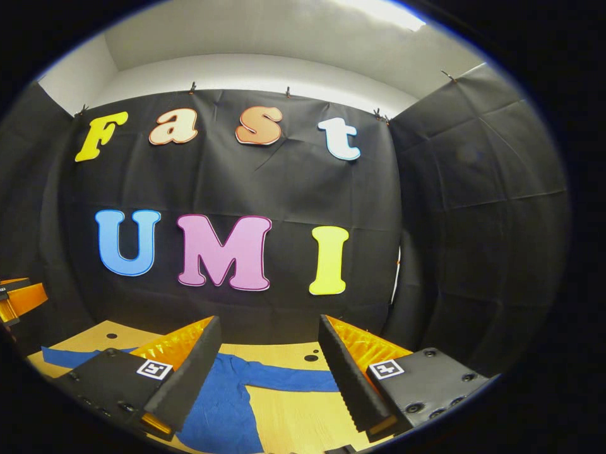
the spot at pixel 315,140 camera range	87.1 cm
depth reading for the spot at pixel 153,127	66.2 cm
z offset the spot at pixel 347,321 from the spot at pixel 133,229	20.7 cm
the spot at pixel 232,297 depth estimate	72.4 cm
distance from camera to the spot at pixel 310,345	78.5 cm
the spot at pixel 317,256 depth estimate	81.2 cm
